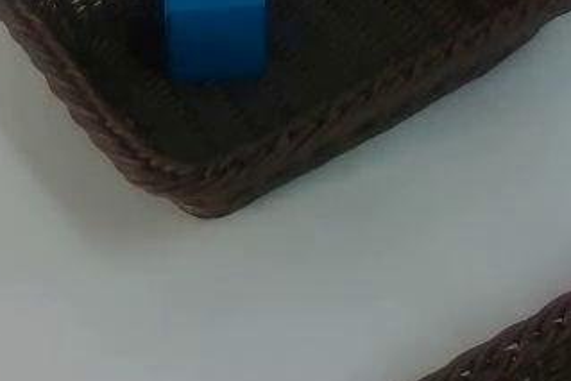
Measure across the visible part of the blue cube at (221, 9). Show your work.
Physical size ≈ 4.9 cm
Edge pixels: (164, 14), (264, 7)
Apparent size = √((264 - 164)² + (14 - 7)²) = 100 px
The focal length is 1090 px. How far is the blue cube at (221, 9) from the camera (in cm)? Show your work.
Depth = focal length × physical size / apparent size = 1090 × 4.9 / 100 = 53.4 cm
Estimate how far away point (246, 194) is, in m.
0.527
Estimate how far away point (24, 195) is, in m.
0.554
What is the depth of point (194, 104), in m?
0.567
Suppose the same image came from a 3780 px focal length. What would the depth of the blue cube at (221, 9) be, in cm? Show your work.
Depth = focal length × physical size / apparent size = 3780 × 4.9 / 100 = 185.2 cm
